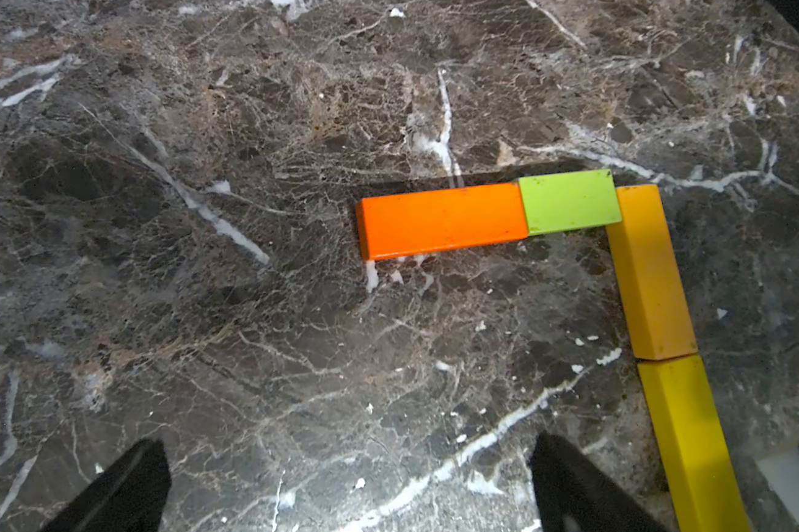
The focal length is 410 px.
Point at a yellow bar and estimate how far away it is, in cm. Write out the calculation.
Position in the image: (693, 450)
Opposite edges: (663, 465), (727, 448)
Apparent size = sqrt((727 - 663)^2 + (465 - 448)^2) = 66 px
Real size: about 3.4 cm
Depth = focal length * real size / apparent size = 410 * 3.4 / 66 = 21.1 cm
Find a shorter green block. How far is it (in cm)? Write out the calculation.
Position in the image: (571, 201)
Opposite edges: (566, 173), (574, 229)
Apparent size = sqrt((574 - 566)^2 + (229 - 173)^2) = 57 px
Real size: about 3.0 cm
Depth = focal length * real size / apparent size = 410 * 3.0 / 57 = 21.6 cm
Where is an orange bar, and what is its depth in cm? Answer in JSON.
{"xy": [433, 221], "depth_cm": 20.9}
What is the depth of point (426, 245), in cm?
20.6
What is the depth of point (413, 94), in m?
0.24
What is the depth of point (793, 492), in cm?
16.6
